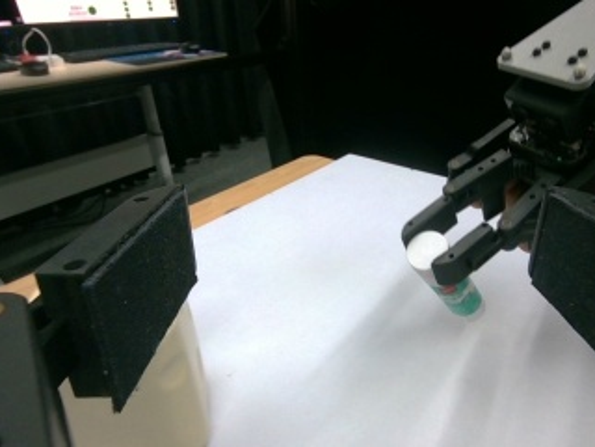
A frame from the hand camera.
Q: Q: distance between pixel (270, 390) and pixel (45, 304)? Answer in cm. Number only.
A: 25.8
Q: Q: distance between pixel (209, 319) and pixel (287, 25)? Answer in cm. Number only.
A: 131.5
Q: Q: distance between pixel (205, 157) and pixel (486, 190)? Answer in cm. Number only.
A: 247.4
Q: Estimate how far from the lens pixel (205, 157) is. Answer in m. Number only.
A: 2.595
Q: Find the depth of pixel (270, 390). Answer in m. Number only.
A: 0.300
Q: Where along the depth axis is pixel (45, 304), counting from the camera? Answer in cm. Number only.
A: 6.7
